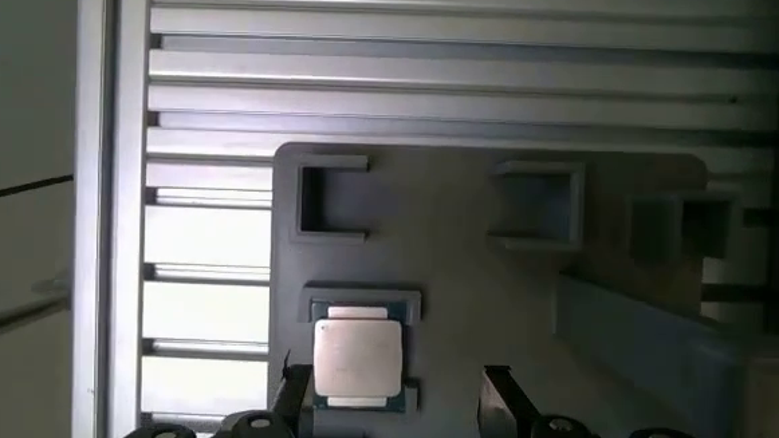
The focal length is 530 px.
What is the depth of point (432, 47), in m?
0.270
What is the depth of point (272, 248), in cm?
26.8
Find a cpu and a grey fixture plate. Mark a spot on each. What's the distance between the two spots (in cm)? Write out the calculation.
Cpu: at (358, 360), depth ≈ 25.3 cm
Grey fixture plate: at (463, 298), depth ≈ 26.6 cm
Gap across the image ≈ 6.0 cm
Depth gap = 26.6 - 25.3 = 1.3 cm
Straight-line distance = sqrt(gap across the image^2 + depth gap^2) = sqrt(6.0^2 + 1.3^2) = 6.1 cm
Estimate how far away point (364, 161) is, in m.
0.227
